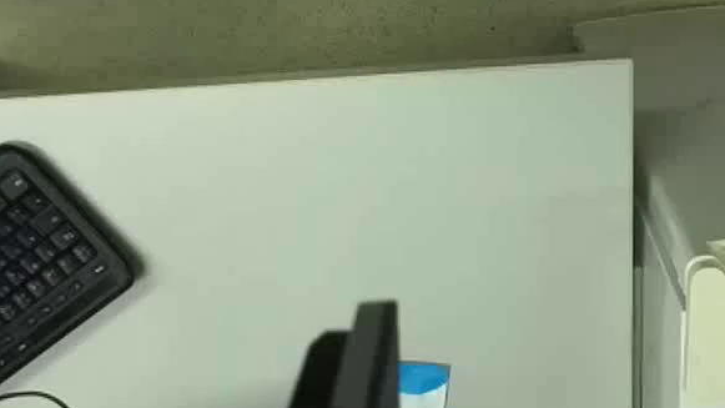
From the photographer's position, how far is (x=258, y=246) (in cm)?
88.5

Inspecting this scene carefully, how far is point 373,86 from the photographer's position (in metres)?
0.814

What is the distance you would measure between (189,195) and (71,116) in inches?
4.80

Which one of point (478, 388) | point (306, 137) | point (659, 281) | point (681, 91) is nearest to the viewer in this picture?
point (659, 281)

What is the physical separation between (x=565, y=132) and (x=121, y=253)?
43.1 centimetres

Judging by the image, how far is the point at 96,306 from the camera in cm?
90.9

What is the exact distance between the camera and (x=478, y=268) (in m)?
0.862

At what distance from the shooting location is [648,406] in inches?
34.19

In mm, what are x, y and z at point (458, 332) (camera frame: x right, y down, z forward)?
(94, 126, 888)

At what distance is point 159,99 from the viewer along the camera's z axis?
847mm

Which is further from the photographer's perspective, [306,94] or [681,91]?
[681,91]

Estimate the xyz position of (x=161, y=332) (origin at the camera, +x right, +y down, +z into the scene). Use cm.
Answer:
(-19.6, 12.8, 93.4)

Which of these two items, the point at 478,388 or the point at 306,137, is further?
the point at 478,388

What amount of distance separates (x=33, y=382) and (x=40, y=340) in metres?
0.073

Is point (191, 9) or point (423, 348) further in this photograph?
point (191, 9)

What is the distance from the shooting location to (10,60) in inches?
65.10

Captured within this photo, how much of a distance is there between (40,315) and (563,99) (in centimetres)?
53.7

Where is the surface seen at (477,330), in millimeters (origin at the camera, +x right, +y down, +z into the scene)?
(112, 123, 884)

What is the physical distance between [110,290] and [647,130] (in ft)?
1.799

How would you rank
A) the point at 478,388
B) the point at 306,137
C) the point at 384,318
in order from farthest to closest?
the point at 478,388 > the point at 306,137 > the point at 384,318

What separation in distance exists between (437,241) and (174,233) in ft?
0.816

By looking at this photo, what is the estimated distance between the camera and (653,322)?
81.3cm

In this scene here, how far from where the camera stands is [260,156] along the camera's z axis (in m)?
0.852
